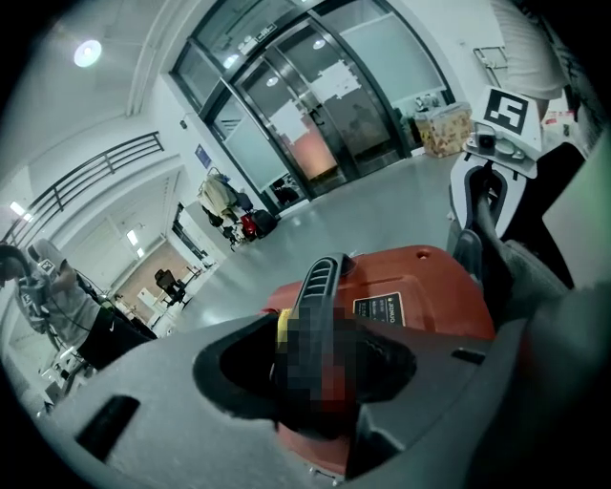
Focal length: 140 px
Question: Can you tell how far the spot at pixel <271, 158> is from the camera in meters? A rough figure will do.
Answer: 2.3 m

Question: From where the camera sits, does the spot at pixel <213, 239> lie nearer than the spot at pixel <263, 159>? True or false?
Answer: False

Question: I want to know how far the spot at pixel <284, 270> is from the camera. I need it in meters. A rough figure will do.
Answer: 1.2 m

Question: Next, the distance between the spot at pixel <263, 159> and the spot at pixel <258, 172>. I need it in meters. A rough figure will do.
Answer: 0.3 m

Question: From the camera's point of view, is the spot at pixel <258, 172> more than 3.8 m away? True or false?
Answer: False

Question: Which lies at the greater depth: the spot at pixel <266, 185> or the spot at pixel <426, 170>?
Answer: The spot at pixel <266, 185>

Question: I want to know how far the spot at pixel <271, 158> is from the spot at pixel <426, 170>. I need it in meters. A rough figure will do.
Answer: 2.3 m

